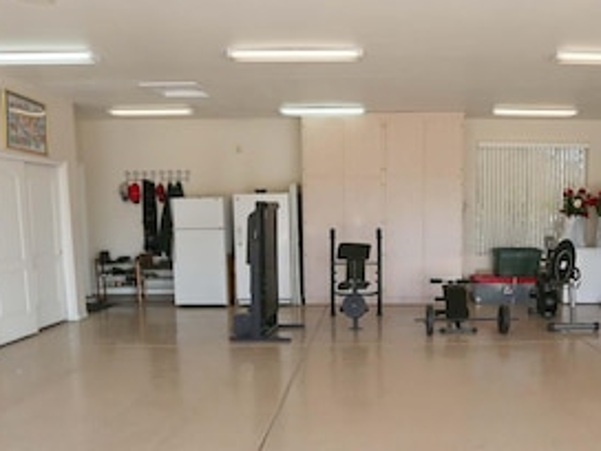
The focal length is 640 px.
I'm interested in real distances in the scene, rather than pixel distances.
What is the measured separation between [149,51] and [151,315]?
13.9 feet

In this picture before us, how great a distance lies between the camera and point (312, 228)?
10068mm

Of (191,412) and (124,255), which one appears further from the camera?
(124,255)

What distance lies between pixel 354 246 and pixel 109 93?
11.8ft

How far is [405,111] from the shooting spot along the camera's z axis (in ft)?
32.1

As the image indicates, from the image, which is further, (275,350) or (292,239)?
(292,239)

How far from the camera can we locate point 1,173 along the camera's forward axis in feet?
25.4

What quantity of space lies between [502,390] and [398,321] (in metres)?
3.47

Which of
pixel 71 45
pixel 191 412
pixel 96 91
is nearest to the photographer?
pixel 191 412

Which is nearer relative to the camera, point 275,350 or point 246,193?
point 275,350

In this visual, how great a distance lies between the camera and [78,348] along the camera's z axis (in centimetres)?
723

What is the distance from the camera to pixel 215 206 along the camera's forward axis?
33.0 ft

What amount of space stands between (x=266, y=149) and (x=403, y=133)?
2.33 metres

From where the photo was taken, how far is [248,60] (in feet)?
21.8

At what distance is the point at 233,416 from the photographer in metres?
4.50

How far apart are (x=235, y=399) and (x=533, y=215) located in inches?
281

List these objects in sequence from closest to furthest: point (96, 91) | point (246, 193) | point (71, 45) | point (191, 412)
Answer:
point (191, 412) < point (71, 45) < point (96, 91) < point (246, 193)

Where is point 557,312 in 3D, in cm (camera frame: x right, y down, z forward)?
(351, 118, 827)

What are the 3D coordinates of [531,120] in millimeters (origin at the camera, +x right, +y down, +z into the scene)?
(3816, -1709, 10381)

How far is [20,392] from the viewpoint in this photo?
546 centimetres

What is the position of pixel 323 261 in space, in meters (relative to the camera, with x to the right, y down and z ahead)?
(0.40, 0.59, 10.02)

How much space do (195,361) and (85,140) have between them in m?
5.99

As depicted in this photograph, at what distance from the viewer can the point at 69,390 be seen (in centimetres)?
546
